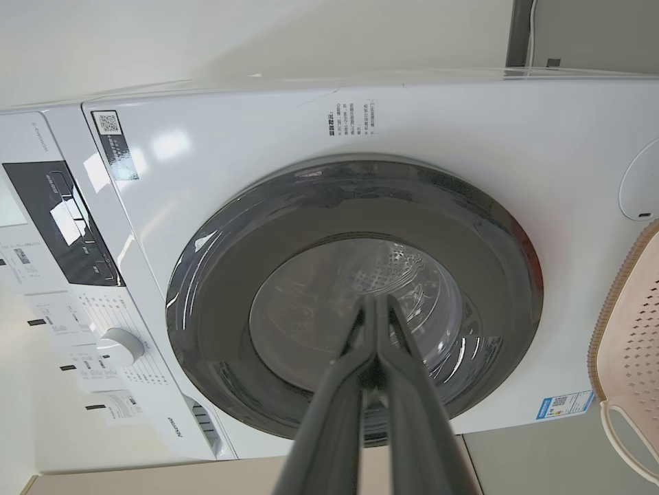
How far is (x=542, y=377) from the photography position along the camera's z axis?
49.0 centimetres

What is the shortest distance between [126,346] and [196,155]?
246 millimetres

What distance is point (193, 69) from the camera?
0.593m

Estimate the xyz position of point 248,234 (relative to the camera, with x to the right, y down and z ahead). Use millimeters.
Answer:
(-78, -12, 344)

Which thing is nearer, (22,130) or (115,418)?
(22,130)

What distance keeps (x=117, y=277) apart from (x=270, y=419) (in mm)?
265

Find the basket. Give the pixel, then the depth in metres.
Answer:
(642, 331), 0.324 metres

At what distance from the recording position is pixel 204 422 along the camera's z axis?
0.504 meters

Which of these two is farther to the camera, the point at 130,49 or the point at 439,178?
the point at 130,49

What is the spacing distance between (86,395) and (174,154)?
762 millimetres

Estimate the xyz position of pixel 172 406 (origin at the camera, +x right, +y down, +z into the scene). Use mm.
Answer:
(-213, 220, 486)

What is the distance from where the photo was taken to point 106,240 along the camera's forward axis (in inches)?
14.45

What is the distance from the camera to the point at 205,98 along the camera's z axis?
0.300 meters

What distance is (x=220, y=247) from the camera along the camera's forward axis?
355mm

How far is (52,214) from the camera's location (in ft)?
1.178

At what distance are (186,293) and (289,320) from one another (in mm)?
138

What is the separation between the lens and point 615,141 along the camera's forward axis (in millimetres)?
300

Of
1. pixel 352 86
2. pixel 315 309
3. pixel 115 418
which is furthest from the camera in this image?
pixel 115 418
